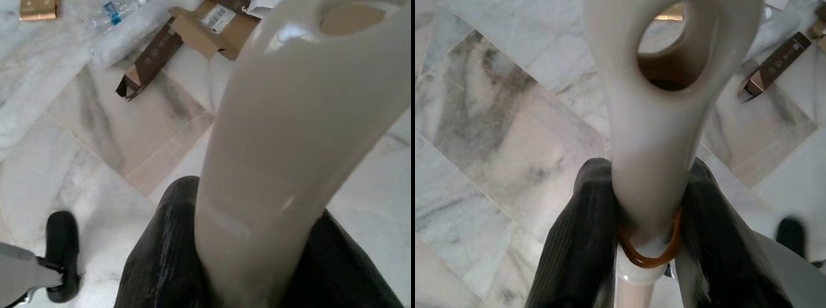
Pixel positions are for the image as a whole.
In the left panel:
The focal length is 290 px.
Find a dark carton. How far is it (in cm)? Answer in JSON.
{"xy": [147, 63], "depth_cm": 65.6}
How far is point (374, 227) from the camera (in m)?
0.656
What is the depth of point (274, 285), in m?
0.064
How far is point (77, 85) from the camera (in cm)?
69.9
